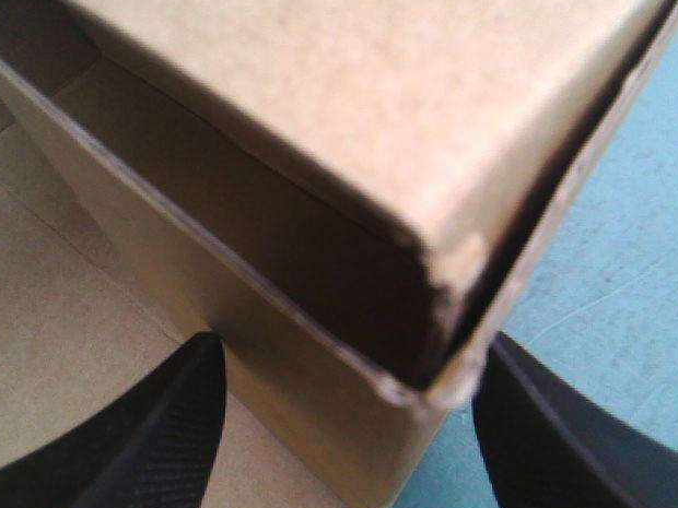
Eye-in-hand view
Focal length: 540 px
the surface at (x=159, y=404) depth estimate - 0.089 meters
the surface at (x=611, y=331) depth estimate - 0.244 meters
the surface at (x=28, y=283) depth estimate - 0.266 meters
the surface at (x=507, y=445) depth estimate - 0.102 meters
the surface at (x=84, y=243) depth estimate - 0.273 meters
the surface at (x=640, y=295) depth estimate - 0.249 meters
